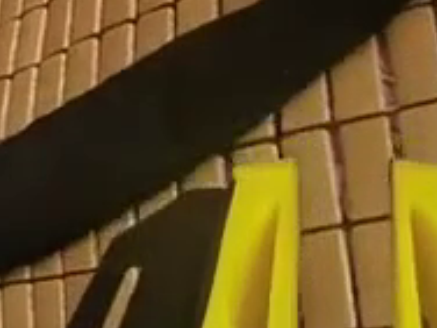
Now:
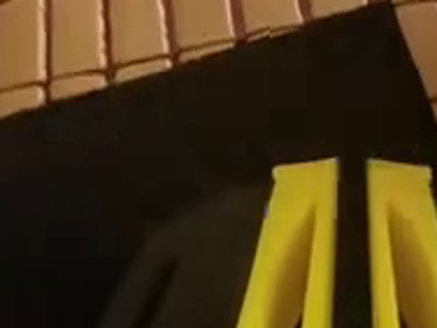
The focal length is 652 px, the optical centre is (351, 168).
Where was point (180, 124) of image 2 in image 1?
out of view
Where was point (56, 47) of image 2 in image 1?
out of view
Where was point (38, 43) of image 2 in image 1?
out of view
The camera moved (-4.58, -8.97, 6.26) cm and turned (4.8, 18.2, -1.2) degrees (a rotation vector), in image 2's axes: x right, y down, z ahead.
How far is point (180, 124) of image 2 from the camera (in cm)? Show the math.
Same point in image 1: out of view, so can't triangulate
Estimated depth ≈ 18.0 cm
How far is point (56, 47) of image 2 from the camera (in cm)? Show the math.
Same point in image 1: out of view, so can't triangulate
Estimated depth ≈ 19.1 cm
